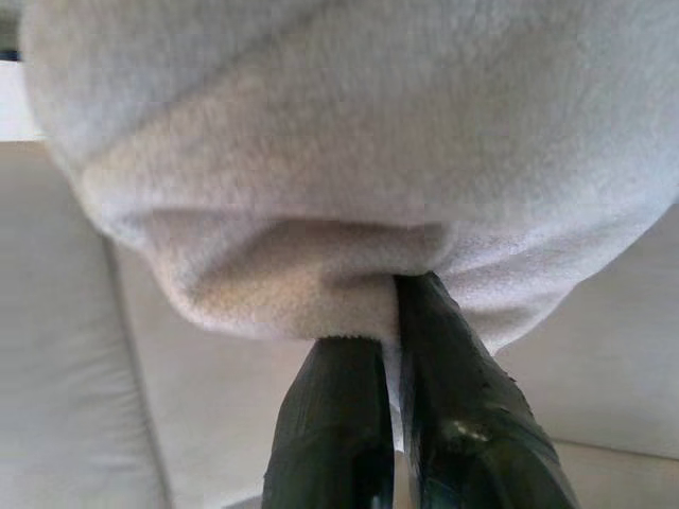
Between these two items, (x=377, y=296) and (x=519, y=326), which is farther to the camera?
(x=519, y=326)

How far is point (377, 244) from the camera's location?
68 mm

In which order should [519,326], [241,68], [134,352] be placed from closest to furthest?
[241,68] < [519,326] < [134,352]

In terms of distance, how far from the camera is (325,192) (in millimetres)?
63

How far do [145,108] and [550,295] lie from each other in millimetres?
108

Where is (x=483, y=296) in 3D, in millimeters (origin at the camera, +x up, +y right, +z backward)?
(-10, 36, -110)

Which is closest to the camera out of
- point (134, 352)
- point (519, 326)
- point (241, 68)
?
point (241, 68)

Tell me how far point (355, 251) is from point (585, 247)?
66mm

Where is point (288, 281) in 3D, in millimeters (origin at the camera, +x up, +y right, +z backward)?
(-4, -8, -67)

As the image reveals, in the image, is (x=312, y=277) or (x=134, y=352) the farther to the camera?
(x=134, y=352)

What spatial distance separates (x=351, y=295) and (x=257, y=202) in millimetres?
20

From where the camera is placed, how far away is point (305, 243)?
0.220 feet

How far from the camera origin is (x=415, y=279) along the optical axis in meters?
0.072

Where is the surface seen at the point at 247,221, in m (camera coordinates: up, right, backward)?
(0.005, -0.014, -0.064)

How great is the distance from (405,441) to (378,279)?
27mm

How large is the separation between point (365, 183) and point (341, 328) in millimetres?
22

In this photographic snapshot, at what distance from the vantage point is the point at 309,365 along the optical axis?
0.063 meters

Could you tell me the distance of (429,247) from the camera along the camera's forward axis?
2.77 inches

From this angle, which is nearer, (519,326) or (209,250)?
(209,250)

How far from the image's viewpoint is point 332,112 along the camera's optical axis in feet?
0.188

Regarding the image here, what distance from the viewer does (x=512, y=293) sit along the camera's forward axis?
0.368ft

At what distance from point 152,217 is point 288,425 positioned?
36 millimetres

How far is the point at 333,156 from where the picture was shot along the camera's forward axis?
0.060 meters
